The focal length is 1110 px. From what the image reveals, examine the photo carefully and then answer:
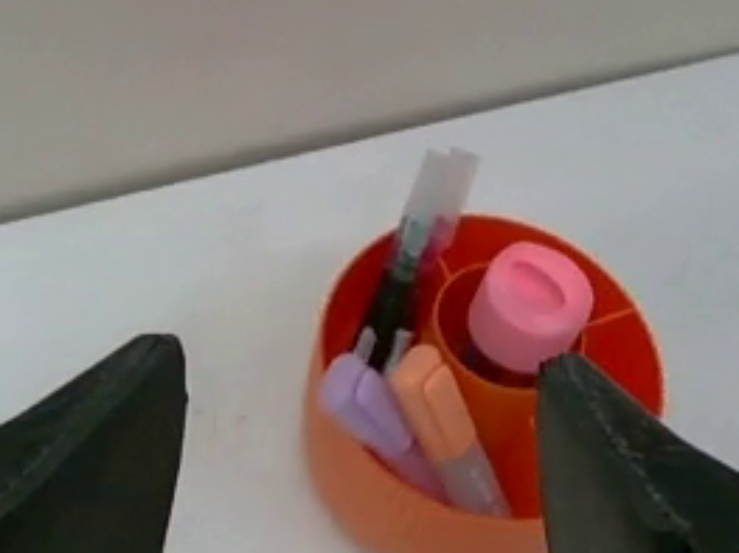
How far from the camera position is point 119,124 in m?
0.555

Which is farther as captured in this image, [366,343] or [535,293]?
[366,343]

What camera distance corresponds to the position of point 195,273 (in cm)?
57.4

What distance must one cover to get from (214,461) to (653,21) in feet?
1.266

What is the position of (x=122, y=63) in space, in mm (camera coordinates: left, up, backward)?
(116, 101, -520)

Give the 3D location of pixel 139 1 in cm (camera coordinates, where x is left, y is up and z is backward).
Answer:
(10.3, 12.3, -49.2)

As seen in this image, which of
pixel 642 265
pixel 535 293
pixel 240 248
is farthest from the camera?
pixel 642 265

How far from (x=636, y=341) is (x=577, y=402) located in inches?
14.89

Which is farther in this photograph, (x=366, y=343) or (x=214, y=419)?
(x=214, y=419)

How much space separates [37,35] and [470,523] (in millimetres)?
278

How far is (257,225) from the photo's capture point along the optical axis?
0.598 metres

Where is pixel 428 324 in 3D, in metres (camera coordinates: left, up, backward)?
(-0.025, -0.020, -0.466)

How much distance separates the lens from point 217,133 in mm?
595

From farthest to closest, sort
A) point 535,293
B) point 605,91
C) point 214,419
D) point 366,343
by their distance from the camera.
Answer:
point 605,91, point 214,419, point 366,343, point 535,293

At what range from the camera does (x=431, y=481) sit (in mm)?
450

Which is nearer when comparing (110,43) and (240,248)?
(110,43)

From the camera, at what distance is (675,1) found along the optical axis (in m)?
0.673

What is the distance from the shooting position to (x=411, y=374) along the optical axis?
16.22 inches

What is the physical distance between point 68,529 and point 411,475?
35.0 centimetres

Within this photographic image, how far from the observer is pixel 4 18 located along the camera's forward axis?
46.8 cm

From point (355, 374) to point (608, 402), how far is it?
0.296m

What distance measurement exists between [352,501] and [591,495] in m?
0.361

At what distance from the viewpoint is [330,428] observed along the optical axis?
450 millimetres
